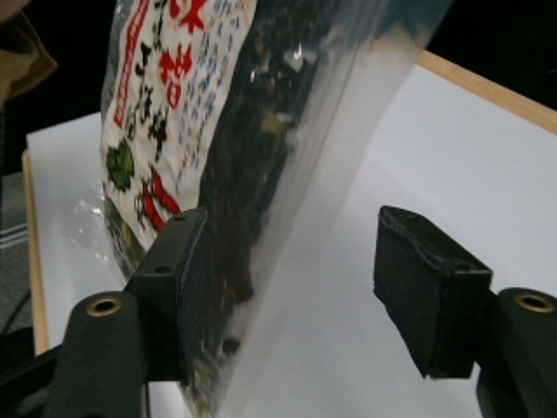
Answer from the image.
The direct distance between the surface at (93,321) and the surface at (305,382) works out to 20.4 cm.
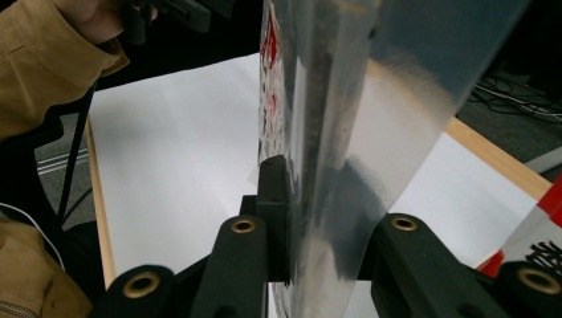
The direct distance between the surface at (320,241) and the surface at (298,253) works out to 0.7 cm.
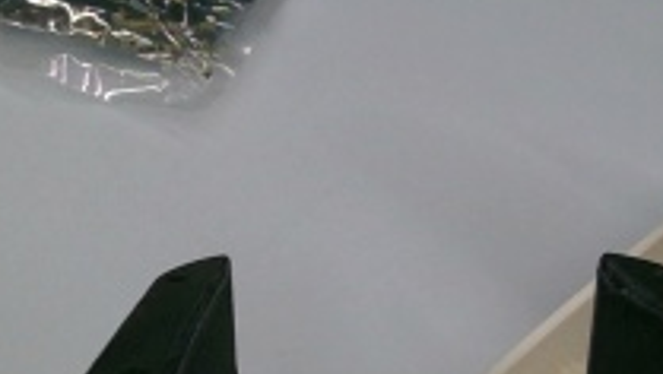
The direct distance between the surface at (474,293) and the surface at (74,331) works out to 14.6 cm.
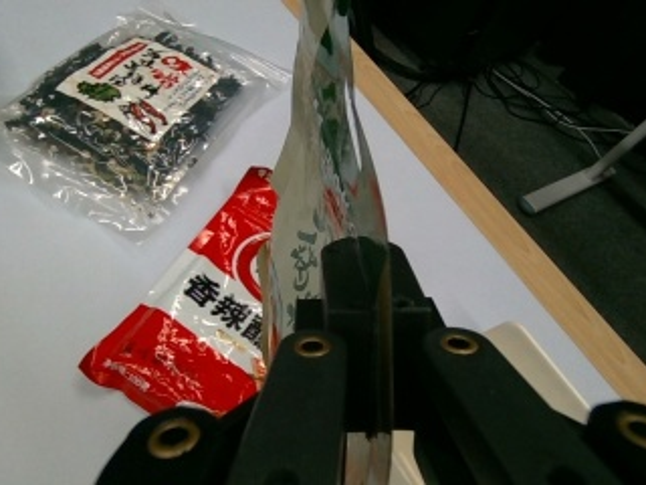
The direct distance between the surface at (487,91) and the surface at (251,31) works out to 148.9 cm.
